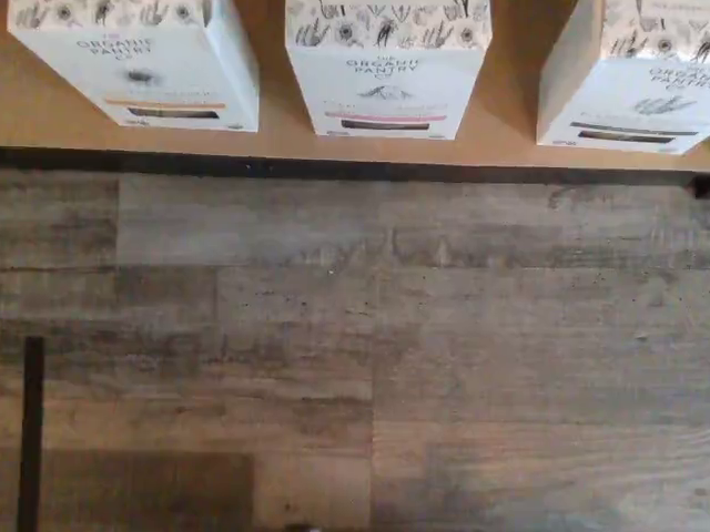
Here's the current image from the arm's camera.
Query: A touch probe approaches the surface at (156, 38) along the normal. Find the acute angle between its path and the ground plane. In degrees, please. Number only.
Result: 7
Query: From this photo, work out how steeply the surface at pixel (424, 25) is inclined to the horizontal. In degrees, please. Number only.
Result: 8
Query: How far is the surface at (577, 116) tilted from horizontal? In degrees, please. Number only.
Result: 89
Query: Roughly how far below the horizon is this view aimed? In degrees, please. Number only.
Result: 86
